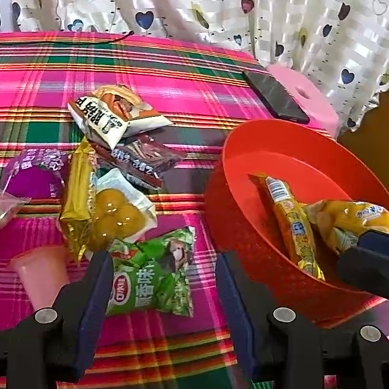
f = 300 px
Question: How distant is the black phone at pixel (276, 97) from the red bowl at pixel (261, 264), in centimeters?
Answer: Around 38.3 cm

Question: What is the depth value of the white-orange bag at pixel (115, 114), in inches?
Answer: Around 10.6 in

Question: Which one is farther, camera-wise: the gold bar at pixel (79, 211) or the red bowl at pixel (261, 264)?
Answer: The red bowl

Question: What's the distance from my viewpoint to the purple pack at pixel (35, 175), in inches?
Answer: Around 8.4 in

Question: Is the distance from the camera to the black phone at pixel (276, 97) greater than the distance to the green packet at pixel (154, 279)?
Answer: Yep

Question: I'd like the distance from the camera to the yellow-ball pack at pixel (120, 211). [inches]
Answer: Around 8.9 in

